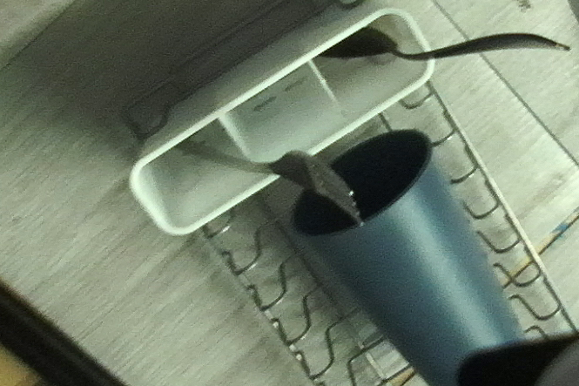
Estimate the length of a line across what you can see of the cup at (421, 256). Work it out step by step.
Physical size ≈ 7.6 cm
Edges: (365, 309), (467, 215)
Size in pixels = √((467 − 365)² + (309 − 215)²) = 139 px
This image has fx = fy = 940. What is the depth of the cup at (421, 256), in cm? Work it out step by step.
Depth = focal length × physical size ÷ size in pixels = 940 × 7.6 ÷ 139 = 51.4 cm
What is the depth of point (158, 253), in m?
0.576
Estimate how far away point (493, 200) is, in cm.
60.3
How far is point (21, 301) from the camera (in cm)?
57.0
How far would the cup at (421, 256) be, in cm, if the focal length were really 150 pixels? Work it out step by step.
Depth = focal length × physical size ÷ size in pixels = 150 × 7.6 ÷ 139 = 8.2 cm
